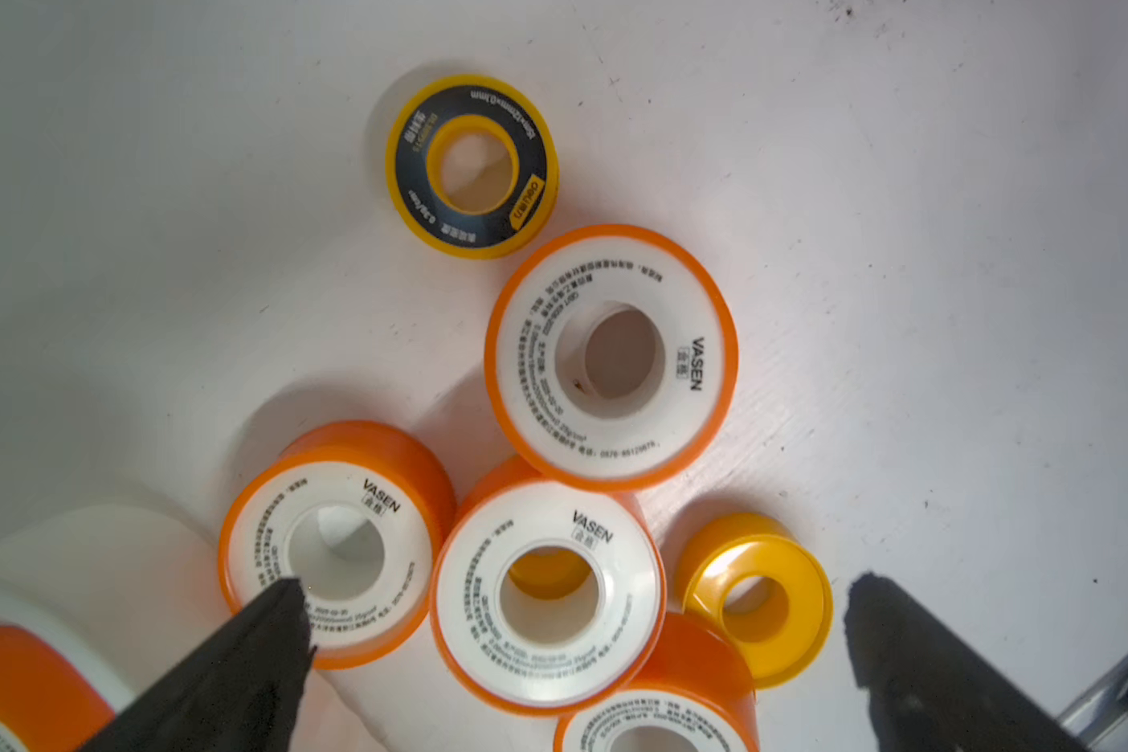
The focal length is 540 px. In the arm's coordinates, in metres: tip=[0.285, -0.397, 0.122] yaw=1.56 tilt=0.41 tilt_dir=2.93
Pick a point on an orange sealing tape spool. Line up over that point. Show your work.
Orange sealing tape spool: pixel (365, 509)
Where the gripper would land: (580, 479)
Offset right in the image ≈ -0.069 m
Offset up in the image ≈ -0.019 m
Image right, in the arm's axes = (cos(yaw), sin(yaw)) = (cos(1.56), sin(1.56)) = (0.011, 1.000)
Image up, in the arm's axes = (-sin(yaw), cos(yaw)) = (-1.000, 0.011)
Move = offset right × image right + offset up × image up = -0.069 × (0.011, 1.000) + (-0.019) × (-1.000, 0.011) = (0.018, -0.069) m
Goal = tip + move = (0.285, -0.397) + (0.018, -0.069) = (0.303, -0.466) m
Length of the move = √(0.018² + (-0.069)²) = 0.071 m
Lined up already (within 0.02 m)? 0.071 ≥ 0.02, so no
